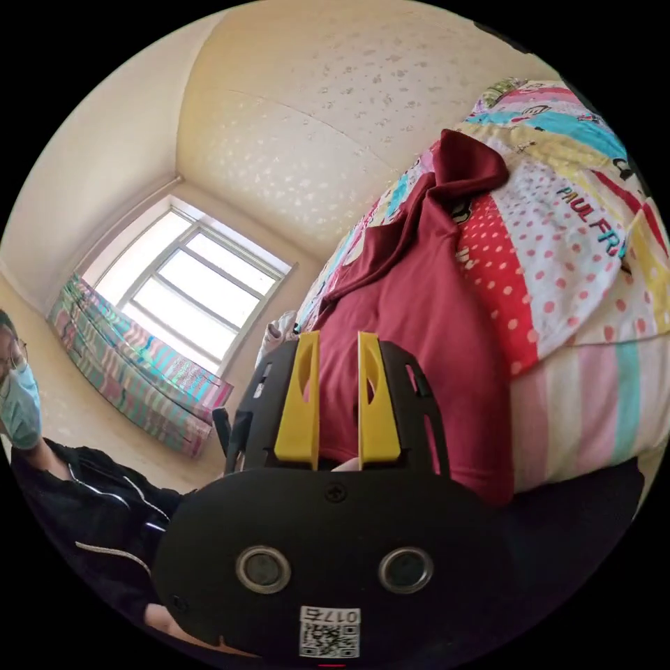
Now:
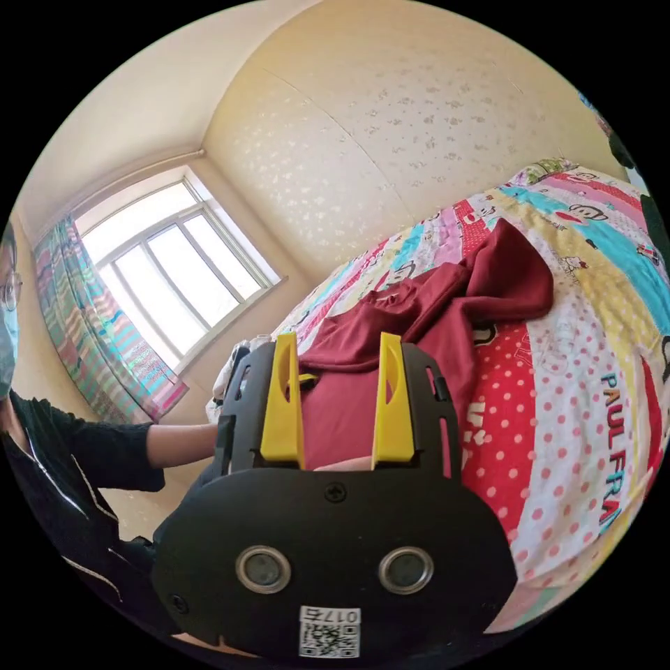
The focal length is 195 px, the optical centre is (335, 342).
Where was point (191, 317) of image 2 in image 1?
[219, 324]
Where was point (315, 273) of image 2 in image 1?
[321, 252]
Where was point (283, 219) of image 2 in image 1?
[277, 212]
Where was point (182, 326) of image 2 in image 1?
[212, 334]
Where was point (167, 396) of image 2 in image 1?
[215, 398]
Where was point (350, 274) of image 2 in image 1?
[353, 239]
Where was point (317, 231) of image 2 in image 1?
[311, 212]
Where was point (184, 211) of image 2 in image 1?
[183, 235]
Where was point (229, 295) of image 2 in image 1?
[248, 295]
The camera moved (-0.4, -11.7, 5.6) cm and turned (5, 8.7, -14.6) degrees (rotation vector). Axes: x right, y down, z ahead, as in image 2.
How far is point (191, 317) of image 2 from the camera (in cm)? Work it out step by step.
In image 1: (219, 324)
Lens distortion: too large to triangulate
Depth by eye ≈ 152.7 cm
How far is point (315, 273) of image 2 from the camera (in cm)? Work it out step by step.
In image 1: (321, 252)
Lens distortion: small
Without the rotation = (321, 252) rotated by (-5, -8.7, 14.6) degrees = (313, 266)
Parallax in y = 266 - 273 = -7 px, too small to triangulate
Depth by eye ≈ 210.0 cm
